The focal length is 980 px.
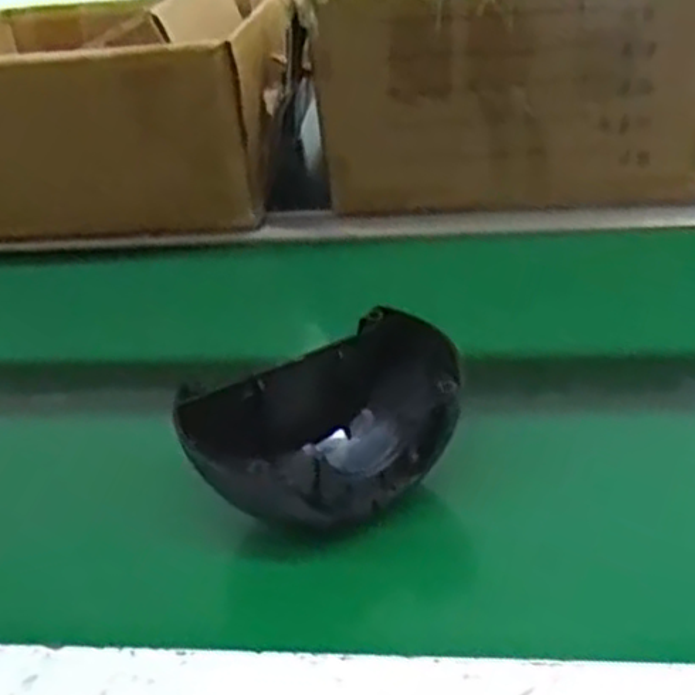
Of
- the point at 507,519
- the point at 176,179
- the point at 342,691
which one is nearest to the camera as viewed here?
the point at 342,691

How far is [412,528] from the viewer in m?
0.505

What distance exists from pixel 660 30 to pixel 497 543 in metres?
0.381

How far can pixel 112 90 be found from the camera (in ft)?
2.409

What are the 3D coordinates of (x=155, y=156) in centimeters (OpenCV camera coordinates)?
(-14.9, -14.8, 77.3)

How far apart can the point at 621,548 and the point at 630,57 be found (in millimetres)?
348

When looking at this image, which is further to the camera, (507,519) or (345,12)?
(345,12)

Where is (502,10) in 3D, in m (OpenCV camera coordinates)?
(0.109, -0.235, 0.681)

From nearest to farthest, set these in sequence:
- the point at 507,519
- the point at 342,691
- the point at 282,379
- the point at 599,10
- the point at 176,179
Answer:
the point at 342,691, the point at 282,379, the point at 507,519, the point at 599,10, the point at 176,179

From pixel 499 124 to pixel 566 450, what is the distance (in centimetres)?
29.3

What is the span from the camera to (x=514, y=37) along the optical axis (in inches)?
27.12

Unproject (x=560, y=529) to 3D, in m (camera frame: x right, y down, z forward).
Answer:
(0.120, 0.102, 0.540)

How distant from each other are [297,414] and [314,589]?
94 mm

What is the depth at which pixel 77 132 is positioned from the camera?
0.780 meters

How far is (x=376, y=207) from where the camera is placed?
2.566ft

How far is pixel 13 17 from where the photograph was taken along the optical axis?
3.076 ft

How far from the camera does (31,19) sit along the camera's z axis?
946 mm

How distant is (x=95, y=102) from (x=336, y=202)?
0.643 feet

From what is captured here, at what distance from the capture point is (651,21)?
66.8 cm

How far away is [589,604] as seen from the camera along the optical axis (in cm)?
55.0

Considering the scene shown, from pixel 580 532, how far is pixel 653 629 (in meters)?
0.074

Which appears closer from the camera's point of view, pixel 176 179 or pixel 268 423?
pixel 268 423

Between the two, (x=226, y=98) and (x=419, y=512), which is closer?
(x=419, y=512)
